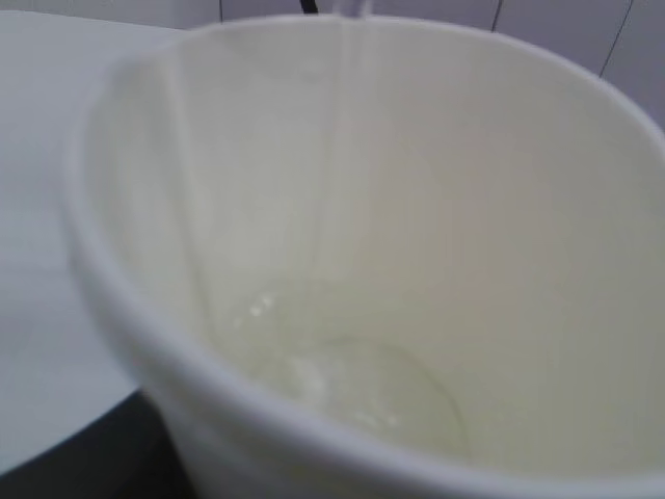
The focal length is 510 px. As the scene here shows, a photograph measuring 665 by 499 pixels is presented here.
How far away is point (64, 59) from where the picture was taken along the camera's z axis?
1.824 ft

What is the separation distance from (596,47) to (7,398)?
0.746m

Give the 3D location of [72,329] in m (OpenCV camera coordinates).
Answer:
(-0.146, 0.054, 0.289)

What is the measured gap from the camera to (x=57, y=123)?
0.457 metres

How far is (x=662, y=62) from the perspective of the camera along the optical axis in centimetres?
67.0

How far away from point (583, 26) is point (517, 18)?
0.276ft

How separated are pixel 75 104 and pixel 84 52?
12.7cm

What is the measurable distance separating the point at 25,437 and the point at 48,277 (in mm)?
107

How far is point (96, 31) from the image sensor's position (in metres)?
0.629

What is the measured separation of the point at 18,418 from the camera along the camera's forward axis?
24.7cm

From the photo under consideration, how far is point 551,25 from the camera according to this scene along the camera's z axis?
2.236 ft

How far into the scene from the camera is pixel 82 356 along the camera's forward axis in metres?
0.276

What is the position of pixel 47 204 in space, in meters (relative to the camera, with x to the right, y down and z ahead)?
(-0.205, -0.020, 0.370)

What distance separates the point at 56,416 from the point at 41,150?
0.837 ft

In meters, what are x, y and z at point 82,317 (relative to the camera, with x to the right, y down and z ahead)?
(-0.144, 0.049, 0.296)

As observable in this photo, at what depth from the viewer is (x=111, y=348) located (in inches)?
11.06

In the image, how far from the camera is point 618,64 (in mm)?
690

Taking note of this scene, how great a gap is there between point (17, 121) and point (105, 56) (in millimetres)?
158
